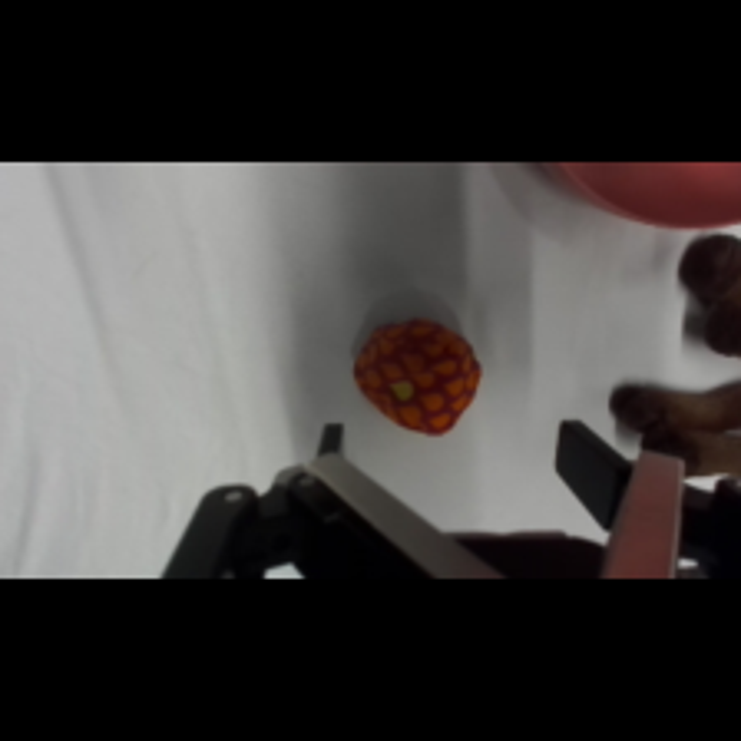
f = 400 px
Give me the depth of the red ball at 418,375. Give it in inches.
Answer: about 8.5in
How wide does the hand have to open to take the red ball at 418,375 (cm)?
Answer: about 6.8cm
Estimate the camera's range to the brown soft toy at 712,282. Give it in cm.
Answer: about 23.1cm
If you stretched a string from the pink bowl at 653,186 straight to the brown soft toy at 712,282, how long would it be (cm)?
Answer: about 6.8cm
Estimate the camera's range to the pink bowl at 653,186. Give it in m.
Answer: about 0.217m
